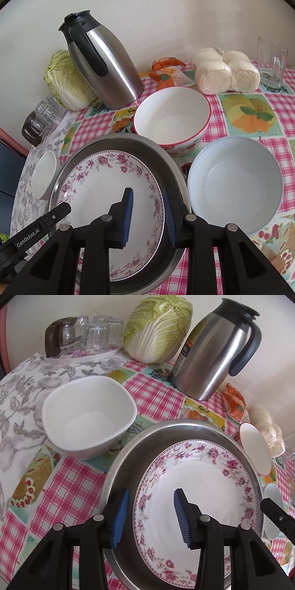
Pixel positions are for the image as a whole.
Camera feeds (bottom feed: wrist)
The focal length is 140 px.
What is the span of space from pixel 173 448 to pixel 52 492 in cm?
16.1

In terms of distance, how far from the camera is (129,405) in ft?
0.549

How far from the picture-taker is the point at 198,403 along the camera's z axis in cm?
31.2

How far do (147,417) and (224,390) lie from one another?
0.886ft

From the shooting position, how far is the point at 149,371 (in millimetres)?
325

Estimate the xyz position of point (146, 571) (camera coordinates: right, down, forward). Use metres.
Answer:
(-0.002, 0.111, 0.081)

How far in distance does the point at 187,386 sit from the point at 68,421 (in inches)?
10.27

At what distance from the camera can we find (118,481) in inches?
4.67

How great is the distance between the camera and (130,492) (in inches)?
4.72

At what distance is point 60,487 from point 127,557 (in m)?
0.119

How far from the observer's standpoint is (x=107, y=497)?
10.7cm

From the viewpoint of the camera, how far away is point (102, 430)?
200 millimetres

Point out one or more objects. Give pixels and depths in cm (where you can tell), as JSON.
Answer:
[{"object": "napa cabbage", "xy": [156, 329]}, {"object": "floral-rimmed plate", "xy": [204, 488], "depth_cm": 16.4}, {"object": "red-rimmed bowl", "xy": [254, 449], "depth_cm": 24.2}, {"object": "white squarish bowl", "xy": [88, 422], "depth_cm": 20.2}, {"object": "steel thermos jug", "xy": [213, 353], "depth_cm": 21.9}, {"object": "round steel pan", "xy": [125, 458], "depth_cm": 12.8}]

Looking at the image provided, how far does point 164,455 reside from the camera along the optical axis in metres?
0.147

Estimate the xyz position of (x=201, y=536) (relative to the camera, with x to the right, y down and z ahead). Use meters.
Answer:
(0.031, 0.053, 0.062)

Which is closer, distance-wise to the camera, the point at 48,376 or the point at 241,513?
the point at 241,513

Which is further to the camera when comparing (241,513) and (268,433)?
(268,433)

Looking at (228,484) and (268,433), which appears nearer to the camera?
(228,484)
